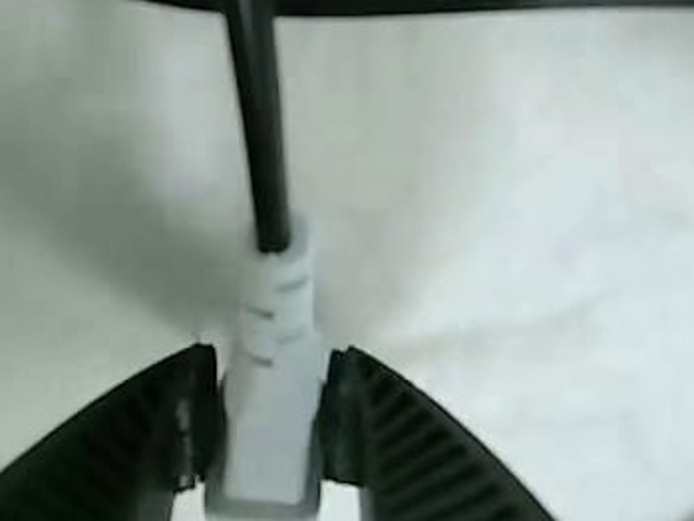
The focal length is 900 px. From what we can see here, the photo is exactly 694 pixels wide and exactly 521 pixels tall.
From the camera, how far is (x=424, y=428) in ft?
0.360

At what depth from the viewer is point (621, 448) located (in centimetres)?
14.1

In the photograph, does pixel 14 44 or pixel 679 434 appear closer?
pixel 14 44

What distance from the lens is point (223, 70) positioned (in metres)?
0.105

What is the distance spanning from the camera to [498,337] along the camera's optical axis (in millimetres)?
128

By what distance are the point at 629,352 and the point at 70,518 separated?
7.9 centimetres

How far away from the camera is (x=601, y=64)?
0.350ft

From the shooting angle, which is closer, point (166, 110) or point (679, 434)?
point (166, 110)

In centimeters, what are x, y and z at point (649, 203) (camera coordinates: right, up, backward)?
(3.7, 0.7, -11.7)

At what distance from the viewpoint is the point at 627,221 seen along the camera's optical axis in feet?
0.389

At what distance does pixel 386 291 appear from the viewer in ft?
0.404

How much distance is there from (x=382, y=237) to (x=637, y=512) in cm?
6.6

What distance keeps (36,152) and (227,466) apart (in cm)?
4.7

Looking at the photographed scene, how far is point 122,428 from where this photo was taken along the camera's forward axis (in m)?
0.105

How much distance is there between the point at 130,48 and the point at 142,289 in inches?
1.35

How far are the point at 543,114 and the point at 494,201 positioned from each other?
0.042 ft

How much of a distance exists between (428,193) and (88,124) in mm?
43

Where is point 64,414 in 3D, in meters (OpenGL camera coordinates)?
(-0.043, -0.023, -0.134)

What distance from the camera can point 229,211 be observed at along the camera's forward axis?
11.5 cm

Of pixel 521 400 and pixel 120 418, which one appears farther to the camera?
pixel 521 400

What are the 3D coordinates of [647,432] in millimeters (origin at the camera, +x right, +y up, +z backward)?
(44, -25, -139)
